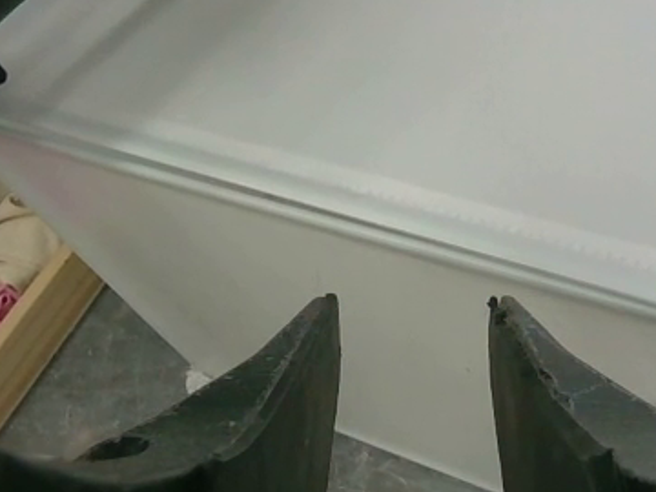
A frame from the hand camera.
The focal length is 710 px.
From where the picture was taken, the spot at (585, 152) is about 22 centimetres away.
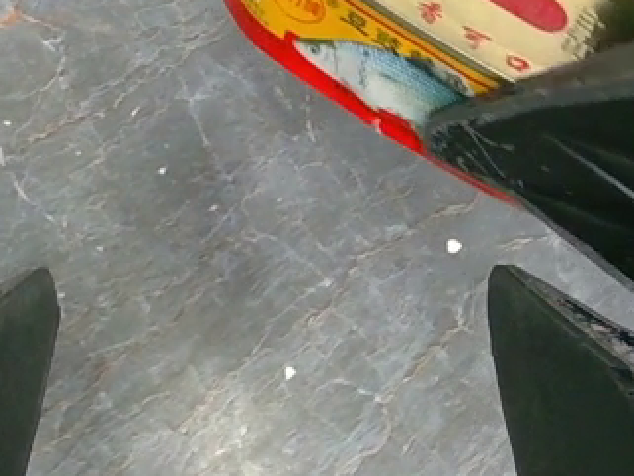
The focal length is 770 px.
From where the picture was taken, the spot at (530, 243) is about 37 centimetres away.
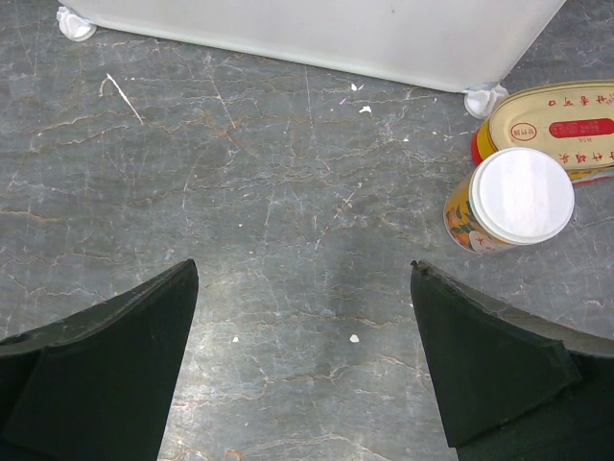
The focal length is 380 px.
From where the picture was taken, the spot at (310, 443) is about 29 centimetres away.
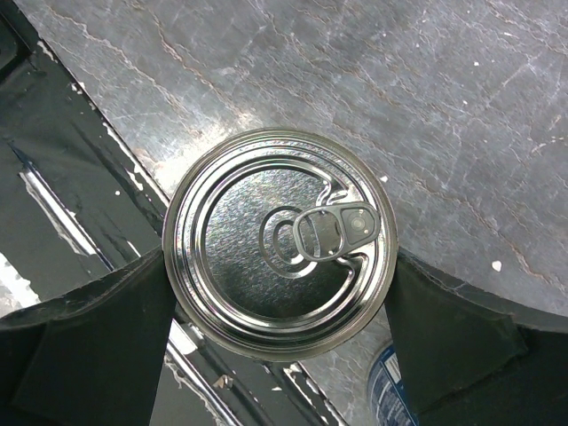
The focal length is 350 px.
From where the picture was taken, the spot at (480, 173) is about 23 centimetres away.
